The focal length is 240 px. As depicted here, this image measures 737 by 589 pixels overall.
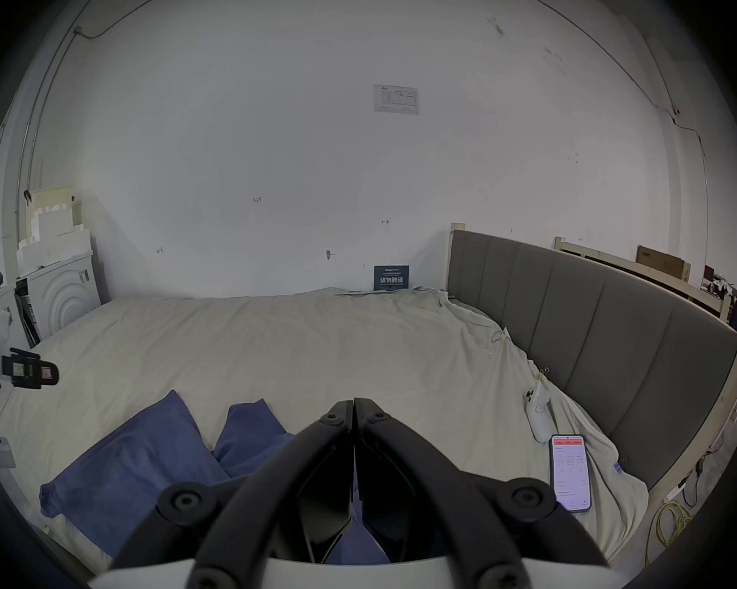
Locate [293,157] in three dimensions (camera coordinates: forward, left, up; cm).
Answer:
(95.7, 33.9, 63.3)

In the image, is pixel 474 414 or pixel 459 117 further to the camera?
pixel 459 117

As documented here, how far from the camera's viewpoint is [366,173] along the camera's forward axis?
3.351 feet

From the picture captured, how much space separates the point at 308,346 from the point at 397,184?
32.98 inches

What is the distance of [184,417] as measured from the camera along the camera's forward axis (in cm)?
34.5

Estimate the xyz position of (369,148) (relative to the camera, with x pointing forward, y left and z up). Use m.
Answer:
(0.984, -0.009, 0.675)

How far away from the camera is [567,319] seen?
41.1 cm

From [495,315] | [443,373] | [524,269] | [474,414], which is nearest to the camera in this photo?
[474,414]

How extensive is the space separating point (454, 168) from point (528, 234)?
60.5 centimetres

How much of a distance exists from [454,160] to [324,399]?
117.8cm

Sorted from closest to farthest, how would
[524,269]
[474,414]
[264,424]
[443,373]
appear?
[264,424]
[474,414]
[443,373]
[524,269]

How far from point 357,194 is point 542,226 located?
3.691ft

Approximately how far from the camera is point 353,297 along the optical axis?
1.05 m

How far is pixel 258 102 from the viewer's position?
83.4 centimetres

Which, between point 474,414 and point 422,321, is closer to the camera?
point 474,414

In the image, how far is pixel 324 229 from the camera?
1084mm

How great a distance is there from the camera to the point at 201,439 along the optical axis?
31.1 cm

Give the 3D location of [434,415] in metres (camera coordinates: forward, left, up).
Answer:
(0.409, -0.127, -0.228)

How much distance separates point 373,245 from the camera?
1.14 metres

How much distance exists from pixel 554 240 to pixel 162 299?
235.2 cm

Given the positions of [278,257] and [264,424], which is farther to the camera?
[278,257]

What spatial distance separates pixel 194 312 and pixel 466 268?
45.31 inches

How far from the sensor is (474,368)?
1.720 feet
